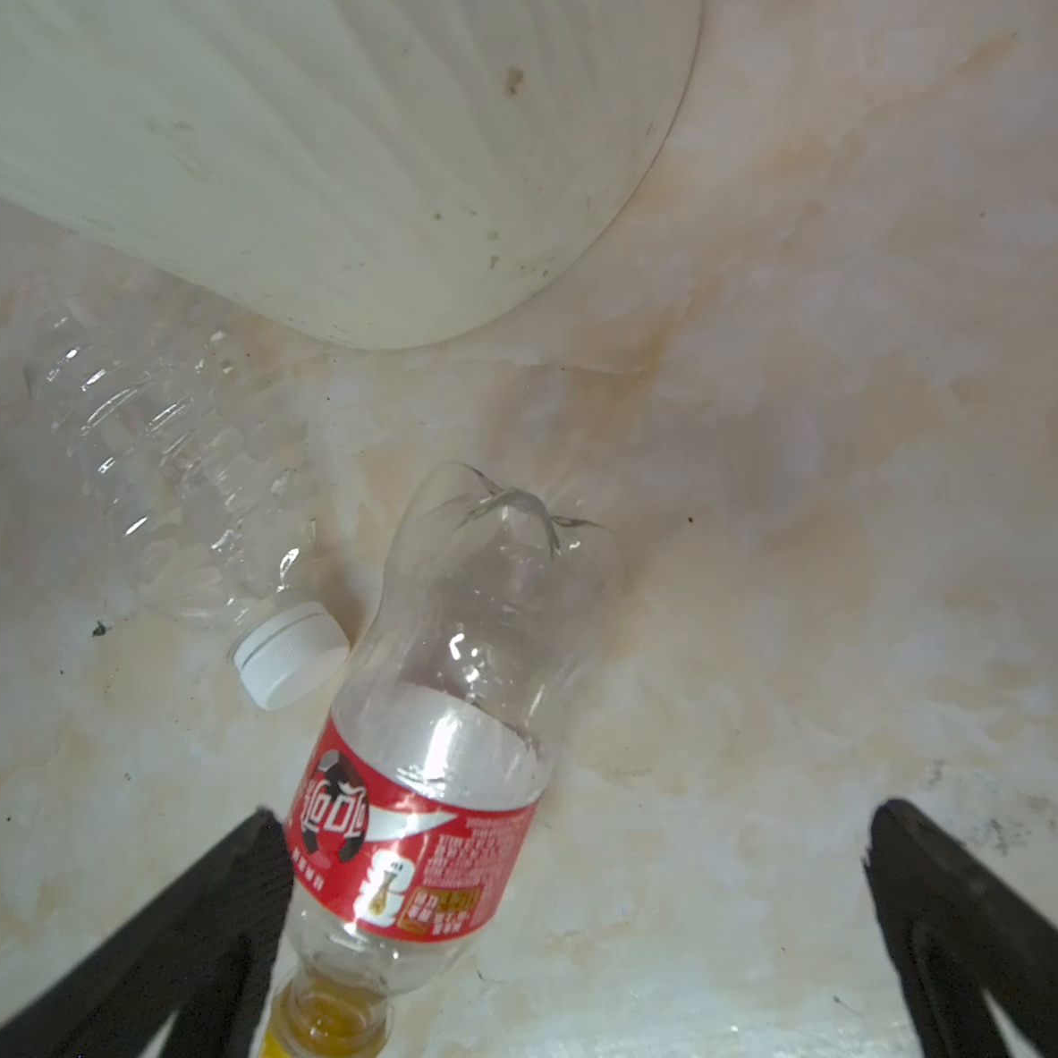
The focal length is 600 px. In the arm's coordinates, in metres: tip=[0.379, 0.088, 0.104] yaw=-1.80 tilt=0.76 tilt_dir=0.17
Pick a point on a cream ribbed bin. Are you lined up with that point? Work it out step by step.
Cream ribbed bin: at (300, 124)
Going straight down, the gripper lands at: (673, 745)
Offset right in the picture ≈ -0.050 m
Offset up in the picture ≈ 0.121 m
Picture right, in the arm's axes = (cos(yaw), sin(yaw)) = (cos(-1.80), sin(-1.80)) = (-0.227, -0.974)
Picture up, in the arm's axes = (-sin(yaw), cos(yaw)) = (0.974, -0.227)
Move = offset right * picture right + offset up * picture up = -0.050 * (-0.227, -0.974) + 0.121 * (0.974, -0.227) = (0.129, 0.021) m
Target = tip + move = (0.379, 0.088) + (0.129, 0.021) = (0.508, 0.109) m
Distance to move = sqrt(0.129^2 + 0.021^2) = 0.131 m
Lined up (within 0.02 m)? 0.131 >= 0.02, so no
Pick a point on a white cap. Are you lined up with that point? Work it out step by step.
White cap: at (293, 656)
Going straight down, the gripper lands at: (673, 745)
Offset right in the picture ≈ -0.114 m
Offset up in the picture ≈ 0.023 m
Picture right, in the arm's axes = (cos(yaw), sin(yaw)) = (cos(-1.80), sin(-1.80)) = (-0.227, -0.974)
Picture up, in the arm's axes = (-sin(yaw), cos(yaw)) = (0.974, -0.227)
Move = offset right * picture right + offset up * picture up = -0.114 * (-0.227, -0.974) + 0.023 * (0.974, -0.227) = (0.048, 0.106) m
Target = tip + move = (0.379, 0.088) + (0.048, 0.106) = (0.427, 0.194) m
Distance to move = sqrt(0.048^2 + 0.106^2) = 0.116 m
Lined up (within 0.02 m)? 0.116 >= 0.02, so no
